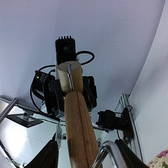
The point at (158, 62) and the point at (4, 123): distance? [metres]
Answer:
Approx. 1.933 meters.
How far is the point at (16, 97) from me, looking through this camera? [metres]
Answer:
Approx. 0.813 meters.
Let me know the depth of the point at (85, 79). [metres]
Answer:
Approx. 0.205 meters.
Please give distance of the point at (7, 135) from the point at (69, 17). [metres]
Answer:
Approx. 2.071 meters.
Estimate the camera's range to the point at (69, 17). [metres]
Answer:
Approx. 0.504 meters.
